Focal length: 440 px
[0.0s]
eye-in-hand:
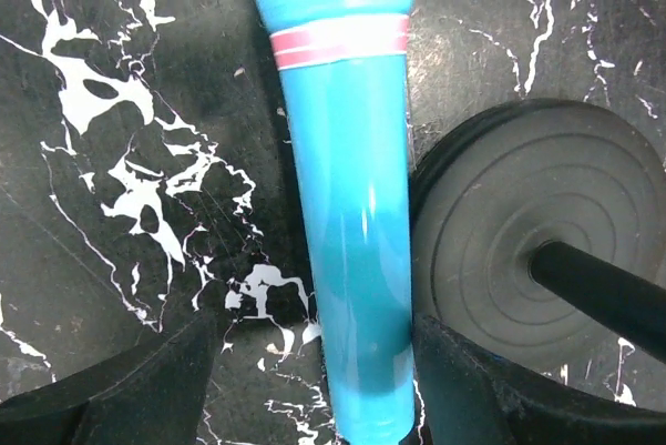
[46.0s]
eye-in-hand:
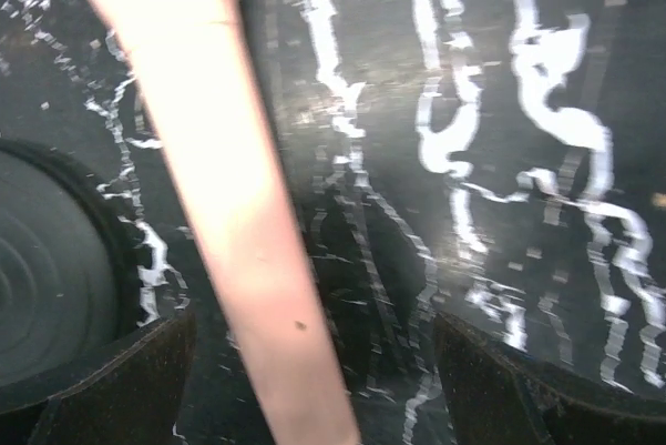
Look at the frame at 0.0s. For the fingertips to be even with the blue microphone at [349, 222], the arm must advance 0.9 cm.
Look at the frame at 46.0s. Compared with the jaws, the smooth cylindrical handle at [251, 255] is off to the left.
